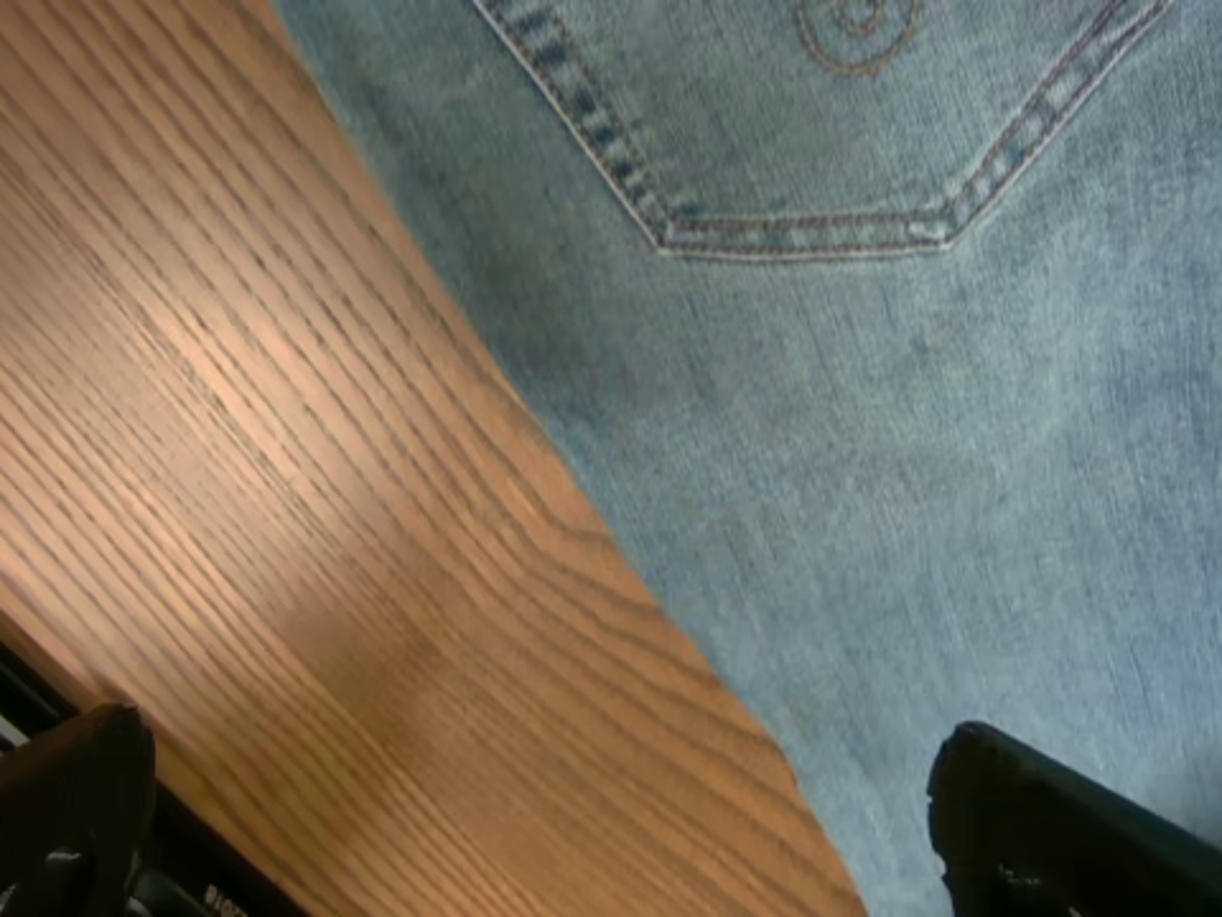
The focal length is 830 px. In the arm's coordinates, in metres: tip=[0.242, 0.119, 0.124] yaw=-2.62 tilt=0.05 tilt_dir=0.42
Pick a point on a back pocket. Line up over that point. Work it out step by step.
Back pocket: at (808, 128)
Spot straight below the gripper: (569, 364)
Gap right in the image ≈ 0.052 m
Gap up in the image ≈ 0.059 m
Image right, in the arm's axes = (cos(yaw), sin(yaw)) = (cos(-2.62), sin(-2.62)) = (-0.867, -0.498)
Image up, in the arm's axes = (-sin(yaw), cos(yaw)) = (0.498, -0.867)
Move = gap right × image right + gap up × image up = 0.052 × (-0.867, -0.498) + 0.059 × (0.498, -0.867) = (-0.016, -0.077) m
Target = tip + move = (0.242, 0.119) + (-0.016, -0.077) = (0.226, 0.042) m
Distance to move = √((-0.016)² + (-0.077)²) = 0.079 m
Lined up before moving (within 0.02 m)? 0.079 ≥ 0.02, so no
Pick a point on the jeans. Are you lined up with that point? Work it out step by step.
Jeans: at (892, 258)
Spot straight below the gripper: (569, 364)
Gap right in the image ≈ 0.077 m
Gap up in the image ≈ 0.030 m
Image right, in the arm's axes = (cos(yaw), sin(yaw)) = (cos(-2.62), sin(-2.62)) = (-0.867, -0.498)
Image up, in the arm's axes = (-sin(yaw), cos(yaw)) = (0.498, -0.867)
Move = gap right × image right + gap up × image up = 0.077 × (-0.867, -0.498) + 0.030 × (0.498, -0.867) = (-0.052, -0.064) m
Target = tip + move = (0.242, 0.119) + (-0.052, -0.064) = (0.190, 0.055) m
Distance to move = √((-0.052)² + (-0.064)²) = 0.082 m
Lined up (within 0.02 m)? 0.082 ≥ 0.02, so no
